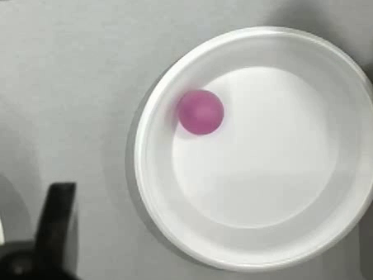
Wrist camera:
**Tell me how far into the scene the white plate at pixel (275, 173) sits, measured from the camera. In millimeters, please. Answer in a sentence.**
In camera coordinates, the white plate at pixel (275, 173) has a depth of 566 millimeters.

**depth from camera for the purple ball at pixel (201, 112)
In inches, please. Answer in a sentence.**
The camera is separated from the purple ball at pixel (201, 112) by 20.2 inches.

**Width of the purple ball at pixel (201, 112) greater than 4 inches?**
No

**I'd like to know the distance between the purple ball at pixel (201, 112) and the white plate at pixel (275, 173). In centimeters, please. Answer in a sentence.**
Going straight from the purple ball at pixel (201, 112) to the white plate at pixel (275, 173) covers 10.8 centimeters.

